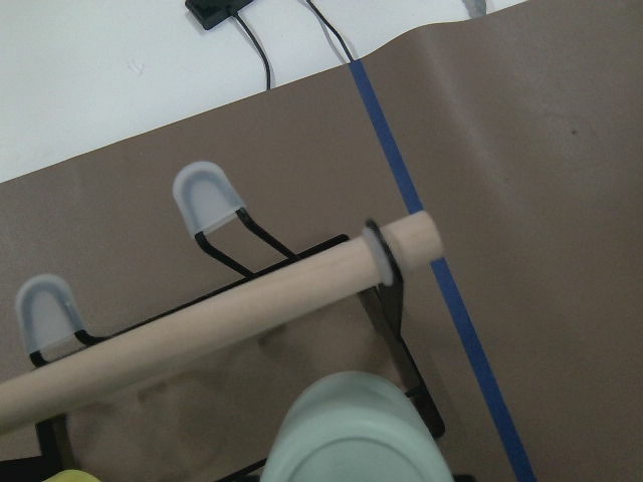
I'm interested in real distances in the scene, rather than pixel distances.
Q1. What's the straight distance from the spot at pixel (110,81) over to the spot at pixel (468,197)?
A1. 42.1 cm.

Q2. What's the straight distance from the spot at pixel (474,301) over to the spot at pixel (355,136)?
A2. 14.6 cm.

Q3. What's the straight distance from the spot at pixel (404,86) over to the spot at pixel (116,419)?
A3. 30.8 cm.

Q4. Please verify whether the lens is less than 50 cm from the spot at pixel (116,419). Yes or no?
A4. Yes.

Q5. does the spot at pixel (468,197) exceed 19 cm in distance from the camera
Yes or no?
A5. Yes.

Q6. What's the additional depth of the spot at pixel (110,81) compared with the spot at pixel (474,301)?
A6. 22.5 cm.

